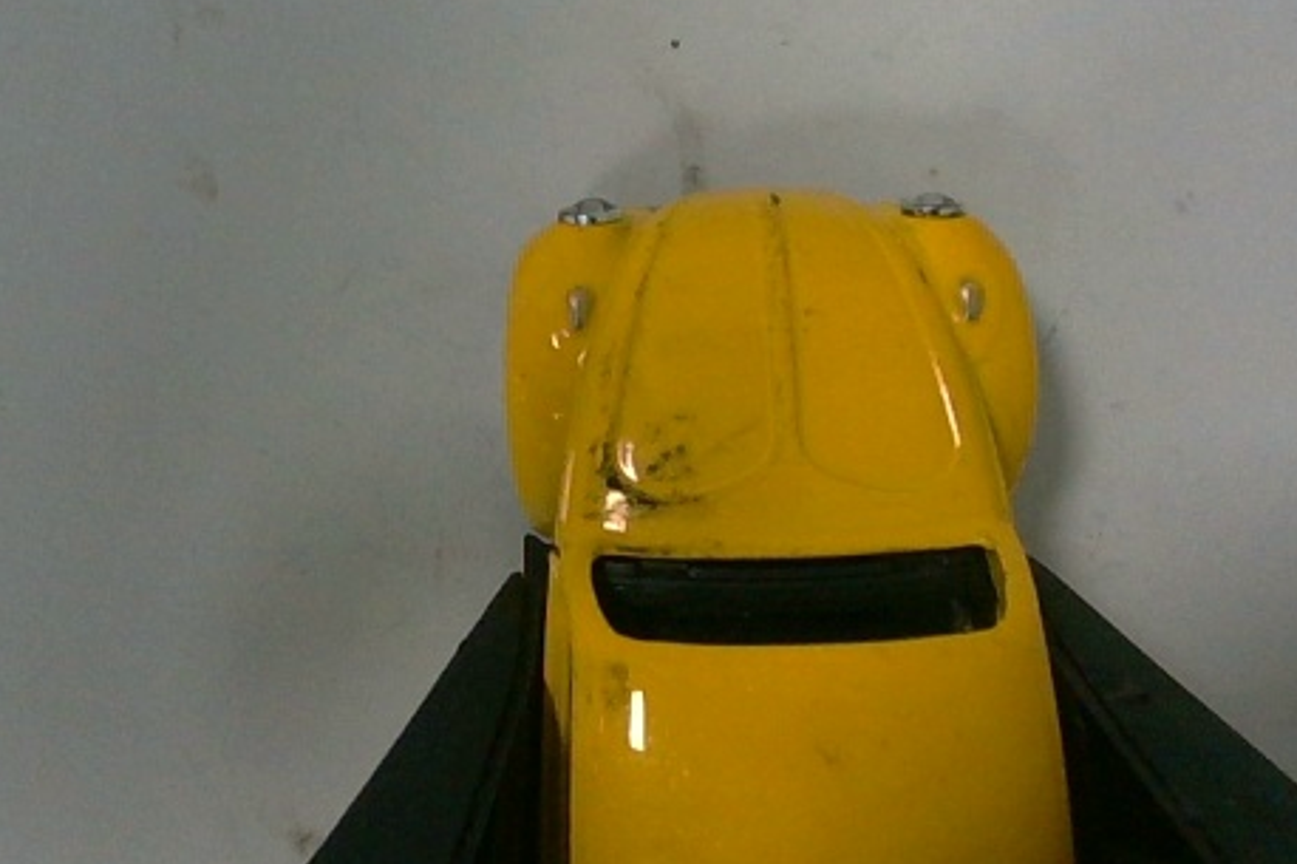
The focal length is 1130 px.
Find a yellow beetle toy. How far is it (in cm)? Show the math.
Pixel: (785, 616)
Endpoints: (545, 615), (1034, 593)
Span in the image = sqrt((1034 - 545)^2 + (615 - 593)^2) = 489 px
Actual span ≈ 3.6 cm
Depth = focal length * actual span / span in the image = 1130 * 3.6 / 489 = 8.3 cm
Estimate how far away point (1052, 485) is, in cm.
12.0
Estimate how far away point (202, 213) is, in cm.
12.3
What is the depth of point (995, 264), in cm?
10.1
